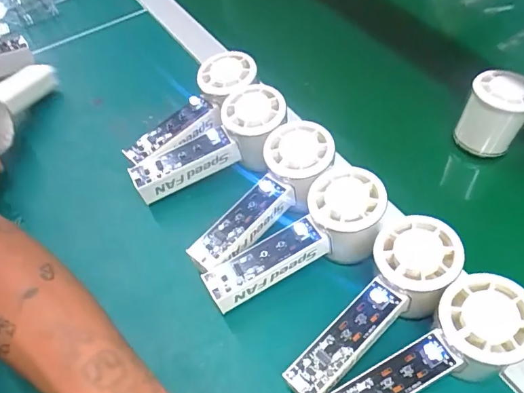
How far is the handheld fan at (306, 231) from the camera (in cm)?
34.4
